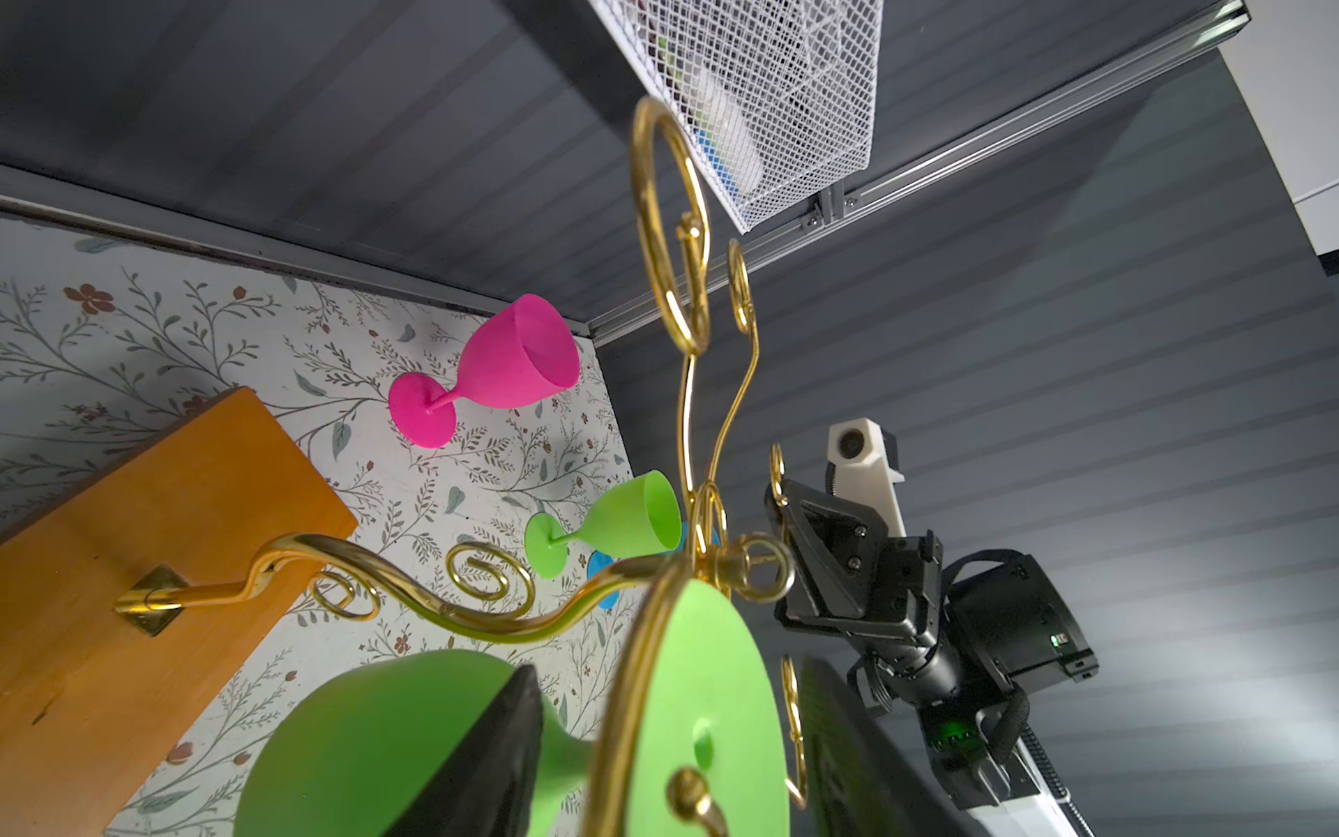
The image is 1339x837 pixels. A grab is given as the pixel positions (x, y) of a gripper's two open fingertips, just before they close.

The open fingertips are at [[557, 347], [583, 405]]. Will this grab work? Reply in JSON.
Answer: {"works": false, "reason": "slips"}

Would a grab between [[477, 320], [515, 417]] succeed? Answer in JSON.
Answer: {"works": true}

